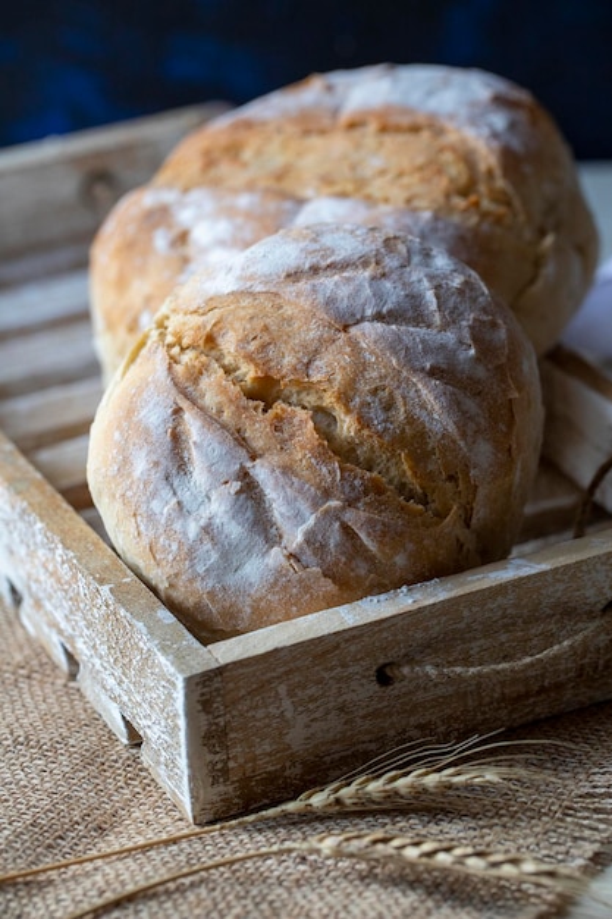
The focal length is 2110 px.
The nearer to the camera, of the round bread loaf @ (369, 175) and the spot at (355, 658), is the spot at (355, 658).
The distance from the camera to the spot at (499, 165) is 92.5 cm.
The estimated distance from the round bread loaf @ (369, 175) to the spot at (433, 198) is 3.9 cm.
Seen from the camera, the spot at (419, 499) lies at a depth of 76.1 cm.
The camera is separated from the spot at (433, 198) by 90.7 cm.
